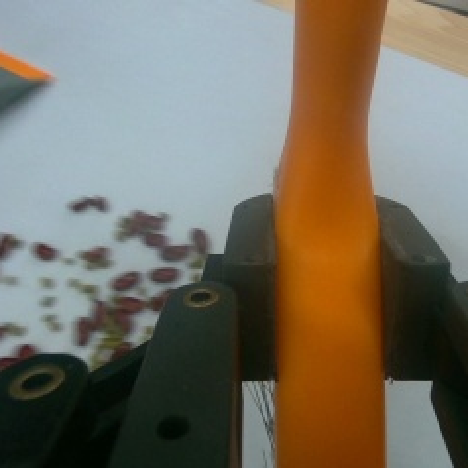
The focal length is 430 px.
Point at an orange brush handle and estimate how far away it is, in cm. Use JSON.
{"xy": [329, 295], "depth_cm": 7.9}
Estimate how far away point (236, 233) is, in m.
0.087
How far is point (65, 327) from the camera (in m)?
0.222
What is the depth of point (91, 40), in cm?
35.0
